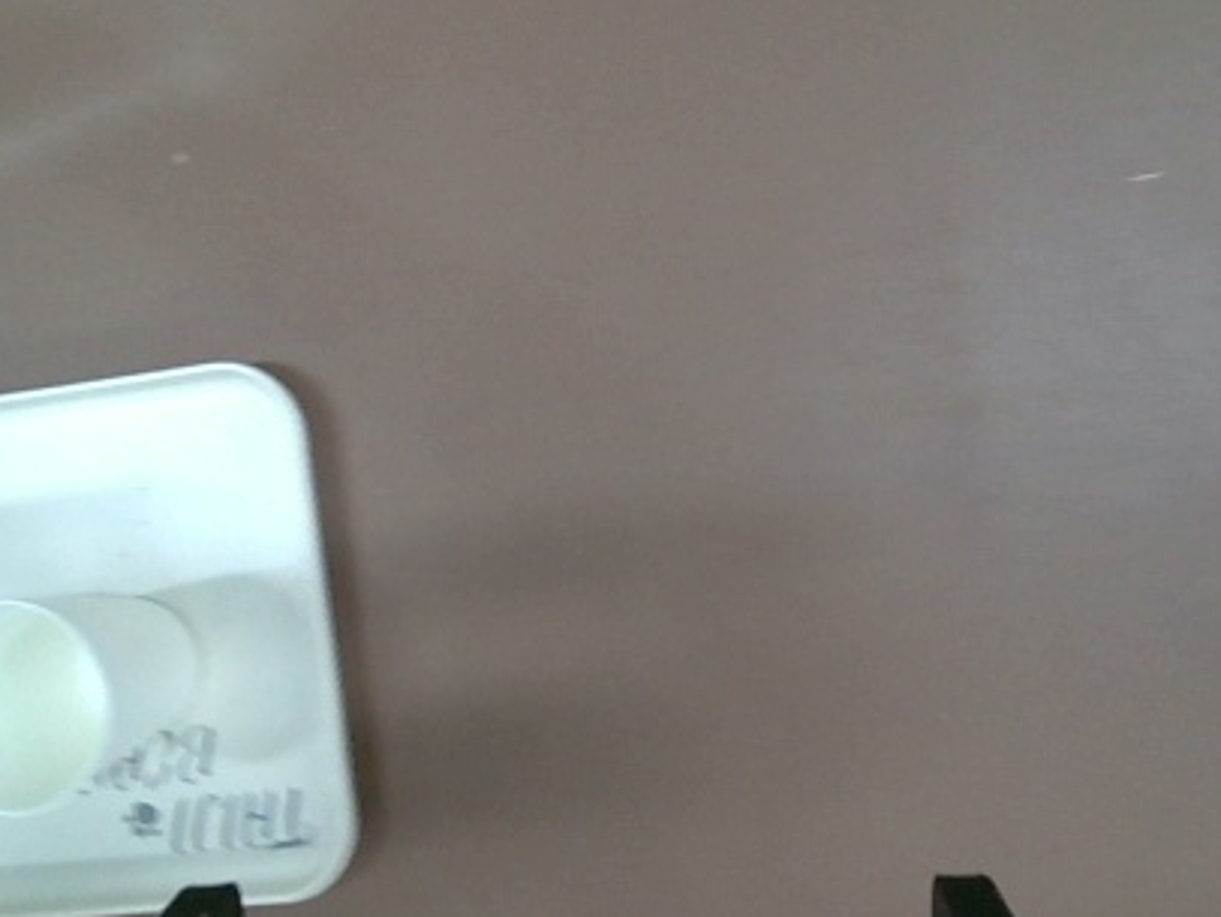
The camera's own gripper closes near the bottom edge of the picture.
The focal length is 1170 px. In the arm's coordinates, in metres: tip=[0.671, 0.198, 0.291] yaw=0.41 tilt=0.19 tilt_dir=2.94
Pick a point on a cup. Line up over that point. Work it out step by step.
Cup: at (28, 690)
Spot straight below the gripper: (747, 623)
Gap right in the image ≈ -0.261 m
Gap up in the image ≈ -0.018 m
Image right, in the arm's axes = (cos(yaw), sin(yaw)) = (cos(0.41), sin(0.41)) = (0.917, 0.399)
Image up, in the arm's axes = (-sin(yaw), cos(yaw)) = (-0.399, 0.917)
Move = gap right × image right + gap up × image up = -0.261 × (0.917, 0.399) + (-0.018) × (-0.399, 0.917) = (-0.232, -0.121) m
Goal = tip + move = (0.671, 0.198) + (-0.232, -0.121) = (0.439, 0.077) m
Length of the move = √((-0.232)² + (-0.121)²) = 0.262 m
Lined up already (within 0.02 m)? 0.262 ≥ 0.02, so no
